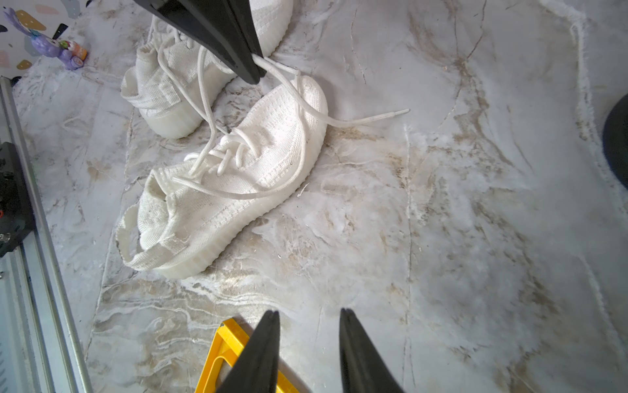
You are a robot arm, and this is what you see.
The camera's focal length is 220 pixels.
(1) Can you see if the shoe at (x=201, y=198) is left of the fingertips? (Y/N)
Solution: Y
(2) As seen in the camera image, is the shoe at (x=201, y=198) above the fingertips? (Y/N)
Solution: Y
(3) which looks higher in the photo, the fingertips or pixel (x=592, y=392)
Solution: the fingertips
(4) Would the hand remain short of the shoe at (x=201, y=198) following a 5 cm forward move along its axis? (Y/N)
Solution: Y
